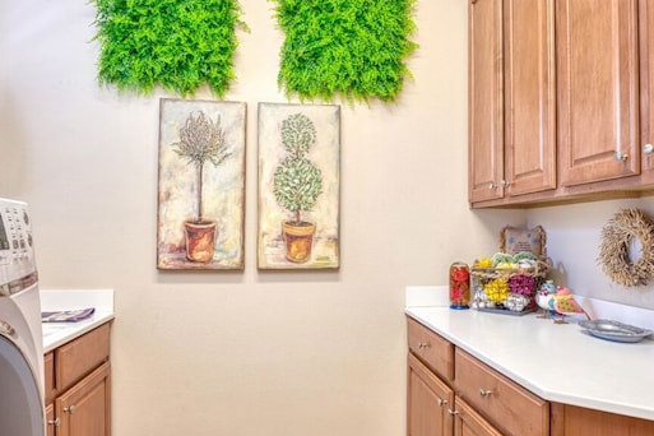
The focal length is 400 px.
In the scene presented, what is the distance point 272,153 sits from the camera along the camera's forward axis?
2052 mm

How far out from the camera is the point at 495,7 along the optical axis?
184 centimetres

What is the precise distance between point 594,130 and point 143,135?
193cm

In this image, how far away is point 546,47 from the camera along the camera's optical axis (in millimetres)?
1480

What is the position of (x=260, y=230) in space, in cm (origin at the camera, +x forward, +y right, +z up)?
(204, -33, -6)

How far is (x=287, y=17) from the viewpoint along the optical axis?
6.77 ft

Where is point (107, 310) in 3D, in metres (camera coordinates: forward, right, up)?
(1.98, -1.05, -0.45)

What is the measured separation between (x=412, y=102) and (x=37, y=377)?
75.2 inches

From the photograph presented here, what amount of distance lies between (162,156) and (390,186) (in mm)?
1149

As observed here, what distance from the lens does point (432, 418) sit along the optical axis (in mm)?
1654

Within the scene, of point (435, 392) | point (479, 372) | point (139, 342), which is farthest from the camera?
point (139, 342)

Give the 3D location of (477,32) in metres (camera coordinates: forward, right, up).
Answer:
(2.04, 0.77, 0.94)

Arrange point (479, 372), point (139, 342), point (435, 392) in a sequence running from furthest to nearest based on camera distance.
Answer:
point (139, 342), point (435, 392), point (479, 372)

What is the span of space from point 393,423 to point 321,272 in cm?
88

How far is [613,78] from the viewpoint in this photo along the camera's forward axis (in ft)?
3.82

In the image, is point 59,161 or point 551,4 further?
point 59,161

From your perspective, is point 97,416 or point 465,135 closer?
point 97,416

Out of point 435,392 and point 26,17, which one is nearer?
point 435,392

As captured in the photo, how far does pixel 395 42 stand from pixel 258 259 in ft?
4.30

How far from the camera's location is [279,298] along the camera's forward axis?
80.7 inches

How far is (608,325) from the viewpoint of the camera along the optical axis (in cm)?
143

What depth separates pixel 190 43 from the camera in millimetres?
1990

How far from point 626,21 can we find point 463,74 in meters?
1.06
